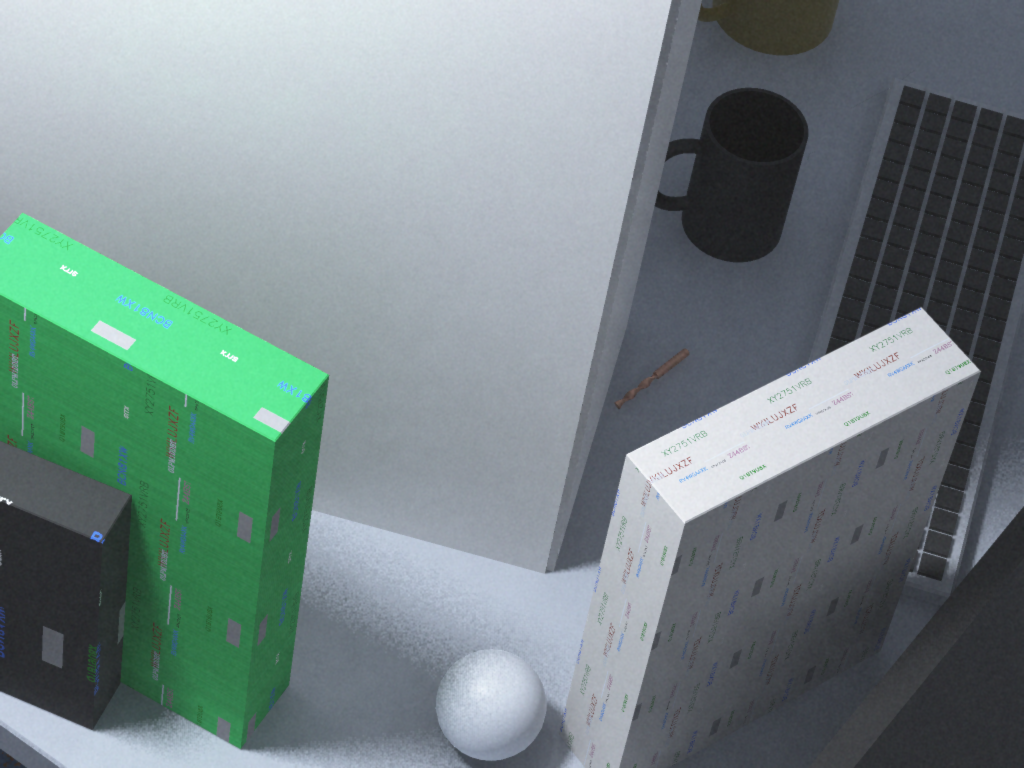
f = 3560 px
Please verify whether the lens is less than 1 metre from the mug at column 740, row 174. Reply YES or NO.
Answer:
NO
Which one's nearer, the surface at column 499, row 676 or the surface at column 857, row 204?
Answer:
the surface at column 499, row 676
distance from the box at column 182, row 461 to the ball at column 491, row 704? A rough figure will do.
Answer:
0.3 metres
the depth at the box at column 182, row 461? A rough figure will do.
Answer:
2.0 metres
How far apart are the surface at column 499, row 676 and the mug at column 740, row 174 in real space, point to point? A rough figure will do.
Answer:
0.4 metres
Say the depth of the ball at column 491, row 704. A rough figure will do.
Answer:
2.1 metres
